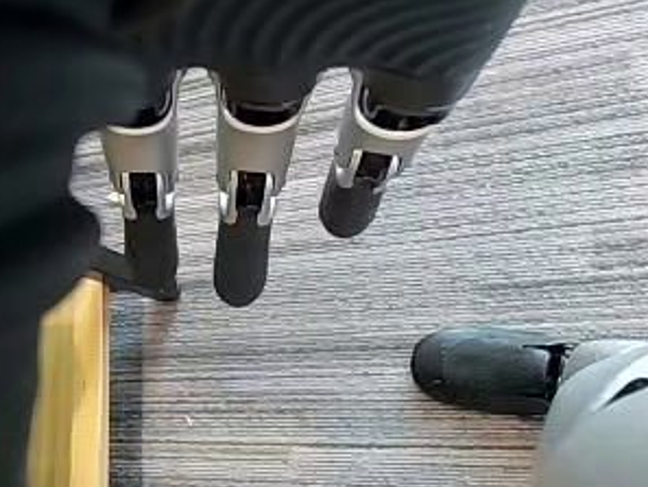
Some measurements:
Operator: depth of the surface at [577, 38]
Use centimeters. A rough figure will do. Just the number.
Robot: 58
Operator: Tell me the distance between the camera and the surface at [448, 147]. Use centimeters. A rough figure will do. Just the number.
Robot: 59
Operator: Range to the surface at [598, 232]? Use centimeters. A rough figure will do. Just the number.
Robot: 55
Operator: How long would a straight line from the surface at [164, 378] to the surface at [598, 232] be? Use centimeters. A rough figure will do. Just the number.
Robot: 39
